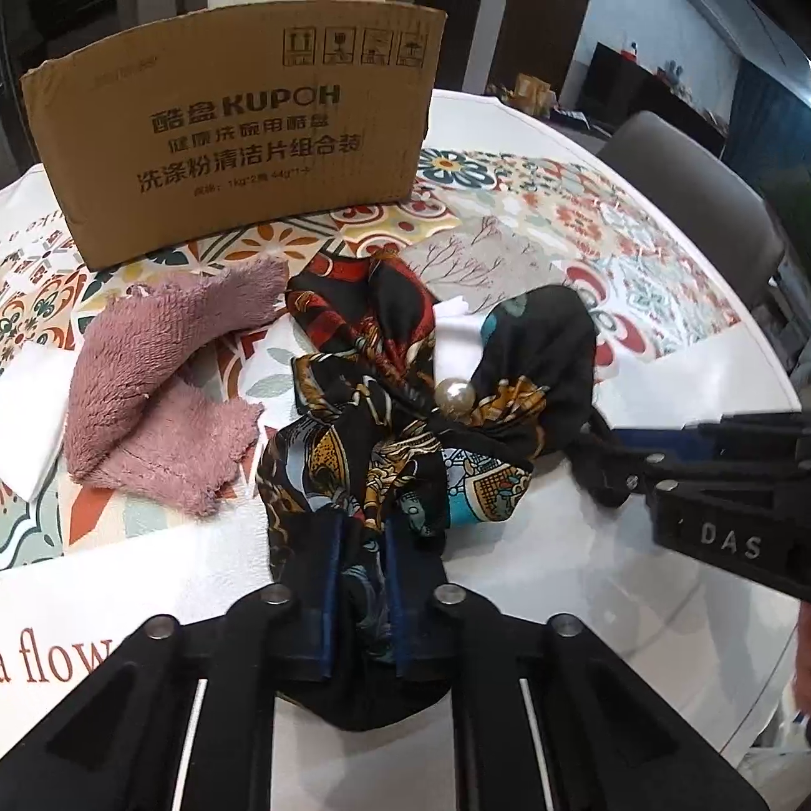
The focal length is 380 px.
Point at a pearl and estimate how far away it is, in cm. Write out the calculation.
Pixel: (454, 395)
Edges: (434, 398), (475, 398)
Apparent span = 475 - 434 = 41 px
Real span: about 1.7 cm
Depth = focal length * real span / apparent span = 380 * 1.7 / 41 = 15.8 cm
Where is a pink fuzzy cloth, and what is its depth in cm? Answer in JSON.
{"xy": [142, 432], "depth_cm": 13.8}
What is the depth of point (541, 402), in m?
0.14
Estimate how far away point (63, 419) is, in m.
0.14
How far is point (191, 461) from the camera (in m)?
0.14
